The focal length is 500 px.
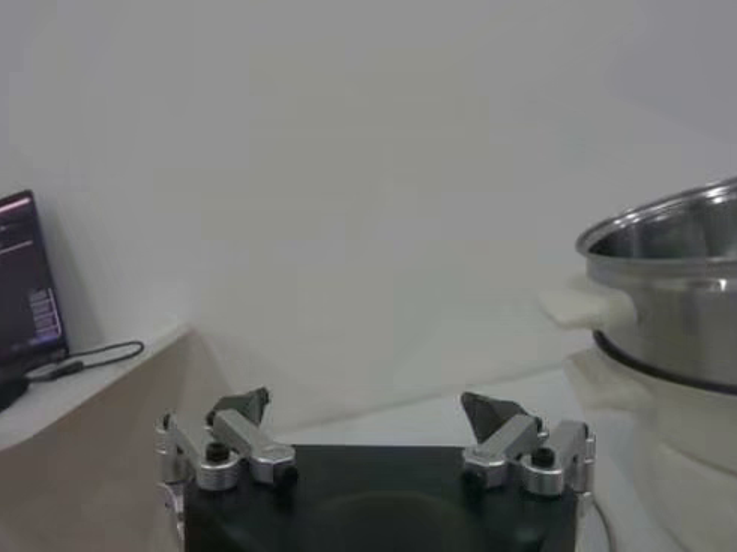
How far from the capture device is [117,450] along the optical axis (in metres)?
0.785

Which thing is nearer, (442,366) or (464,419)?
(464,419)

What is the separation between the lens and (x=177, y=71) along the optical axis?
68.0 cm

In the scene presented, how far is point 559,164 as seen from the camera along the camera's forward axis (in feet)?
2.125

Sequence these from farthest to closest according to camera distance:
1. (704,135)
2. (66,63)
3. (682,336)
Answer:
(66,63), (704,135), (682,336)

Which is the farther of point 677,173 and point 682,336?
point 677,173

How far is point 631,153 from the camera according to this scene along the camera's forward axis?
63.3 centimetres

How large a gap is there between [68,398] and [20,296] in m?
0.331

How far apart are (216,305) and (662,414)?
58.7 cm

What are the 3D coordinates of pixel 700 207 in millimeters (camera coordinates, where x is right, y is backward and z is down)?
(288, -439, -59)

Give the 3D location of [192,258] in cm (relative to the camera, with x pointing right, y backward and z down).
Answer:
(-26.1, -72.2, -2.5)

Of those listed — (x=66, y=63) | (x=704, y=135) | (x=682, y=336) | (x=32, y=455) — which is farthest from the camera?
(x=32, y=455)

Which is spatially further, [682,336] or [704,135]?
[704,135]

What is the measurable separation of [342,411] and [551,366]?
30.3cm

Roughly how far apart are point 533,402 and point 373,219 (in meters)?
0.317

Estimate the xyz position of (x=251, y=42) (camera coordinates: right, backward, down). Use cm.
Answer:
(-16.0, -66.3, -31.7)

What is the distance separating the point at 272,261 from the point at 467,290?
28.0cm

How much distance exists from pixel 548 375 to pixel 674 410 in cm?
38.8

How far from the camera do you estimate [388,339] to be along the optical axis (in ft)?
2.336

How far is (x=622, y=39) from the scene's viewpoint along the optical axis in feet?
2.007

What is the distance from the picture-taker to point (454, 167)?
2.178ft

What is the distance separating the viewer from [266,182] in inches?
27.27

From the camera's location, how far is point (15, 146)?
2.363ft
